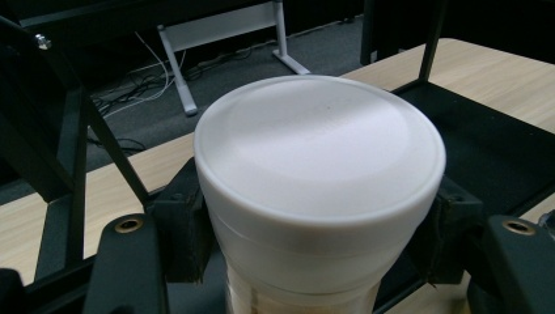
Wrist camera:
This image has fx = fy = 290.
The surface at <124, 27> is 6.7 in above the tabletop.
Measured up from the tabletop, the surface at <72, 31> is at 6.8 in.
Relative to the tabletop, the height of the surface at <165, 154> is 0.0 in.
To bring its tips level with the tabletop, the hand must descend 5.4 in.
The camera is 8.6 in above the tabletop.
